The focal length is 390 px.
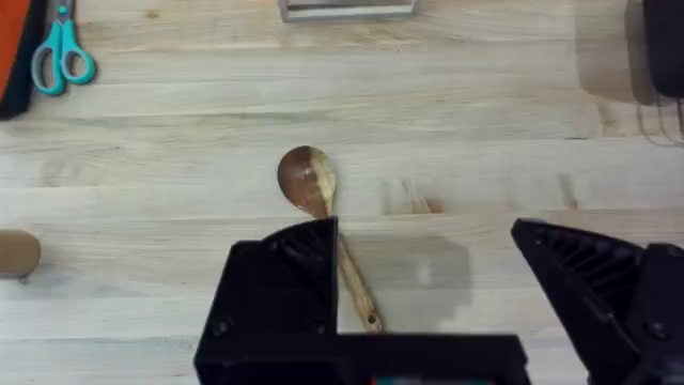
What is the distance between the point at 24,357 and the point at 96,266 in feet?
0.424

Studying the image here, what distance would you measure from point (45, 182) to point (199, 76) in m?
0.236

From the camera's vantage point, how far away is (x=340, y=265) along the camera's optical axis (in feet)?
1.526

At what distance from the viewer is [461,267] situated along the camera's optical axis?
46.6 cm

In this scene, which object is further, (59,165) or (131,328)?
(59,165)

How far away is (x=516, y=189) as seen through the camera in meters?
0.482

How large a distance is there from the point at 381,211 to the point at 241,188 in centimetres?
17.7

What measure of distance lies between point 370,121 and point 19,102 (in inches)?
17.81

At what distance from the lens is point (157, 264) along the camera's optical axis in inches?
18.66

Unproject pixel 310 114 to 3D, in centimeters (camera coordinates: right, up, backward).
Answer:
(-3.7, 10.6, -50.5)

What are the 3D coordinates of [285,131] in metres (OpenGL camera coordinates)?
(-0.068, 0.084, -0.502)

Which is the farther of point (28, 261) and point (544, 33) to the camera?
point (544, 33)

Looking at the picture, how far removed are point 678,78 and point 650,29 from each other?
0.260 ft

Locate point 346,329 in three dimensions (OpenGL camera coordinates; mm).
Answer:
(9, -157, -457)

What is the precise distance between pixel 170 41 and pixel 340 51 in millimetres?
231

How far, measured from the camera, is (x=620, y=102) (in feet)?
1.639

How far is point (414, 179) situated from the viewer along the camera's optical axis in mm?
487

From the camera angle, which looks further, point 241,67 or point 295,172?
point 241,67

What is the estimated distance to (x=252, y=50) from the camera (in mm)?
523

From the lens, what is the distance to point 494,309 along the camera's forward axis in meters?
0.457

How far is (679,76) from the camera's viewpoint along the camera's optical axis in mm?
430
